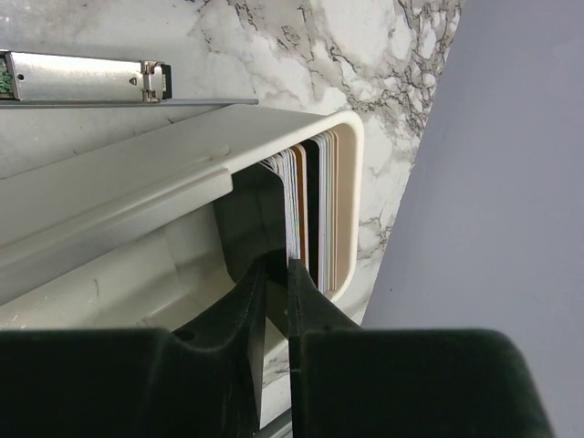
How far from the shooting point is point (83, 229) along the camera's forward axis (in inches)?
3.10

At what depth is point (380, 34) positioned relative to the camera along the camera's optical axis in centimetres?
23.0

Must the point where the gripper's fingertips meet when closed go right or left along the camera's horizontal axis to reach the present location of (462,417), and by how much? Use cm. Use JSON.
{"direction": "right", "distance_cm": 1.9}

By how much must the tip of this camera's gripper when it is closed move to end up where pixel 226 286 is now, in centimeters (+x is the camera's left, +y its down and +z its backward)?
(3.1, 1.6, -4.7)

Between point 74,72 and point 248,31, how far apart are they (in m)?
0.08

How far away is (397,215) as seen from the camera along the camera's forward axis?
36.6 centimetres

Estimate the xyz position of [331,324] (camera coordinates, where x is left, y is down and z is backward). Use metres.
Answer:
(-0.008, 0.023, -0.081)

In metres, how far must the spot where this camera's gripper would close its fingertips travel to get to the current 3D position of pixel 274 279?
0.007

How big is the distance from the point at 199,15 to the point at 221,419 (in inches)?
5.59

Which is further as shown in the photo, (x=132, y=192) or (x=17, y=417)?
(x=132, y=192)

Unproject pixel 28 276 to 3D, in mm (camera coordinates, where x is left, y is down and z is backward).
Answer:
(55, 11, -73)

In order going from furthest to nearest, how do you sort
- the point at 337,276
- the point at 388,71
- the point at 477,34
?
the point at 477,34 → the point at 388,71 → the point at 337,276

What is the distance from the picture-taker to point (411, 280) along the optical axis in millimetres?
385

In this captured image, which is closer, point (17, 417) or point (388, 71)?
point (17, 417)

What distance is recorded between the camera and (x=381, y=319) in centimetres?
41.8

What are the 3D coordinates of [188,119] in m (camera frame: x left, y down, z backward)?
(0.045, -0.043, -0.150)

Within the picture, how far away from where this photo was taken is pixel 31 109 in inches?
4.44

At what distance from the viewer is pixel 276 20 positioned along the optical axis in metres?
0.17

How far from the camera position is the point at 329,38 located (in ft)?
0.65

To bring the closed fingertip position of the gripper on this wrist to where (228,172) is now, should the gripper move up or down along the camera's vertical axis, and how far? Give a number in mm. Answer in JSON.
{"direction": "up", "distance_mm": 33}

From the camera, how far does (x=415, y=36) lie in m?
0.26

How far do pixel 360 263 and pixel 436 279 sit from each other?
0.301ft

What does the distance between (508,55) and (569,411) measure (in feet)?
1.02

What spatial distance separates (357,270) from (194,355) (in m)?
0.31

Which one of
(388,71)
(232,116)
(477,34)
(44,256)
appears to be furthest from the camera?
(477,34)

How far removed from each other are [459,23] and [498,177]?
0.14m

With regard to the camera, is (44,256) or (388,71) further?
(388,71)
